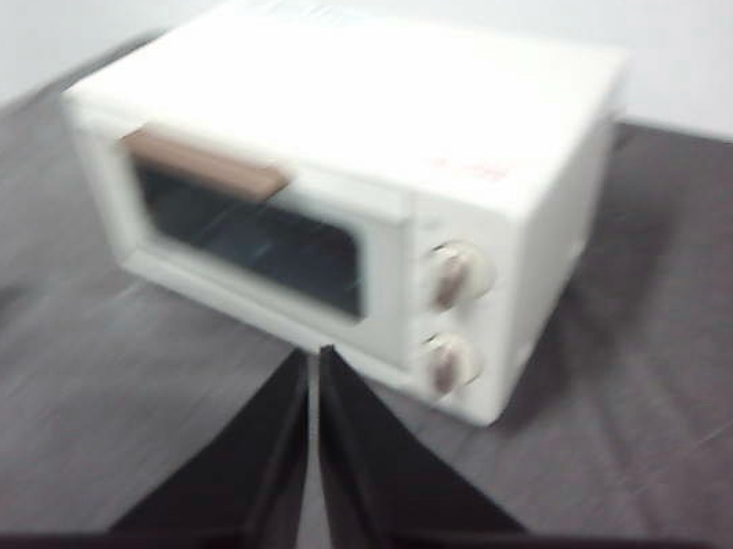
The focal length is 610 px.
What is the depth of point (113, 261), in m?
0.622
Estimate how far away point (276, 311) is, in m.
0.492
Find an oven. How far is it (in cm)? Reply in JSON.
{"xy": [367, 182], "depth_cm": 34.9}
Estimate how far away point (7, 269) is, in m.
0.628
